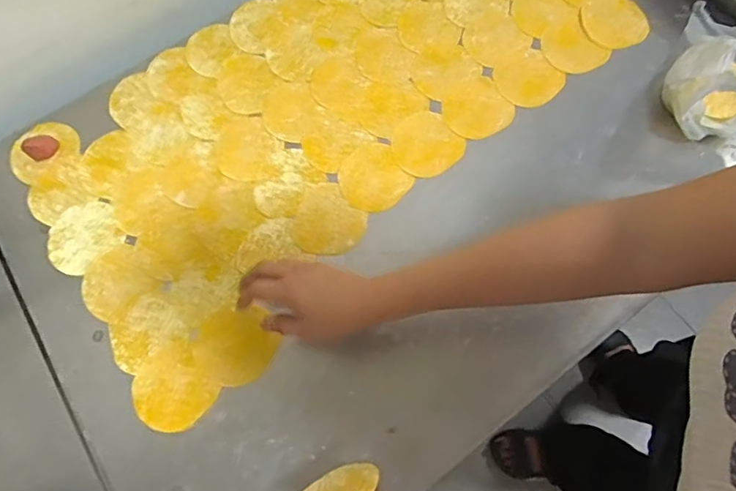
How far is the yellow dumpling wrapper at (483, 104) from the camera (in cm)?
64.6
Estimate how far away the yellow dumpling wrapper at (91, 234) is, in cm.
60.1
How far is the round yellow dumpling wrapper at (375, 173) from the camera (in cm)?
62.0
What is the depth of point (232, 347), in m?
0.545
